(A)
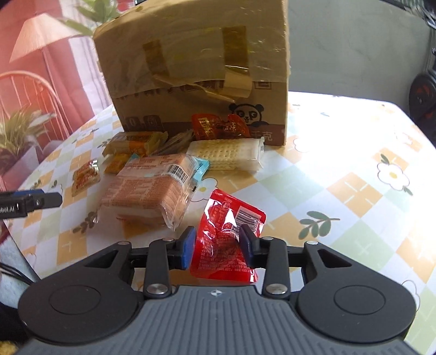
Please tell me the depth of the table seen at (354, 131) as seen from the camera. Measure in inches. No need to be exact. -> about 11 inches
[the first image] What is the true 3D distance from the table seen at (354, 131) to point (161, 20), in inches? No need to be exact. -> about 14 inches
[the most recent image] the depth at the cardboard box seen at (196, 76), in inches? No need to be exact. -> about 9 inches
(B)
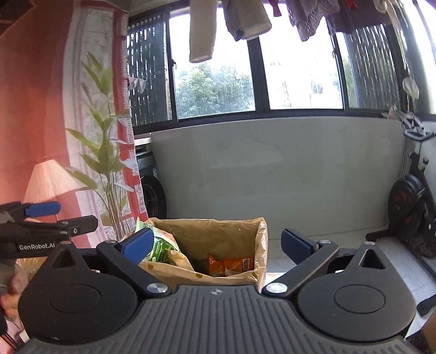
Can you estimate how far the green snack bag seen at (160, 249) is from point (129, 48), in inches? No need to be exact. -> about 84 inches
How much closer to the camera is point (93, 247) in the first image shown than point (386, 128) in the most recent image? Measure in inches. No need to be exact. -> 40 inches
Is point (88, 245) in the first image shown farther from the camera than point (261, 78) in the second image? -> no
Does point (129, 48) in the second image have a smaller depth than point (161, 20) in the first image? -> no
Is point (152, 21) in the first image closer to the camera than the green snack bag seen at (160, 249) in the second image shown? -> yes
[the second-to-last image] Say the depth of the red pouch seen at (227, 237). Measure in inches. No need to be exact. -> about 5 inches
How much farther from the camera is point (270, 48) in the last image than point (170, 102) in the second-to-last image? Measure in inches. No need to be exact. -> 44 inches
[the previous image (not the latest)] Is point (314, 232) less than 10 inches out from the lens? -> yes
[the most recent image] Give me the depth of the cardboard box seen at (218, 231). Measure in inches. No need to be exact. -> about 19 inches
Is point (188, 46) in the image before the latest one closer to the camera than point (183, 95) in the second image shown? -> yes
